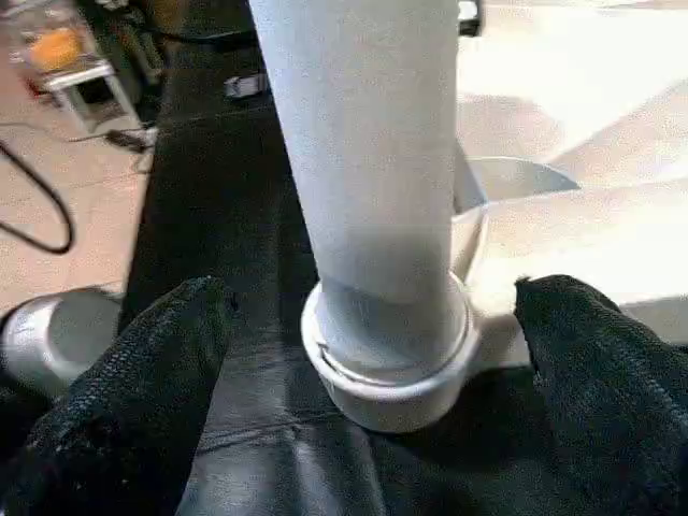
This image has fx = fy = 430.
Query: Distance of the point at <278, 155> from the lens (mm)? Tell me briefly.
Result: The distance between the lens and the point at <278, 155> is 328 millimeters.
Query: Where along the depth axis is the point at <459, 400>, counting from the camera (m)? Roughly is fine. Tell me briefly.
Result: The camera is separated from the point at <459, 400> by 0.18 meters.
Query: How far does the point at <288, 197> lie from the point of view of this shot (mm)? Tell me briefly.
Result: From the viewpoint of this photo, the point at <288, 197> is 292 millimeters away.
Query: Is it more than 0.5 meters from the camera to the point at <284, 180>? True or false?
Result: false
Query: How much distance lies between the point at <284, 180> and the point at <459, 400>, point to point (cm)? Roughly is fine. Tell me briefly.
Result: The point at <459, 400> lies at a distance from the point at <284, 180> of about 19 centimeters.
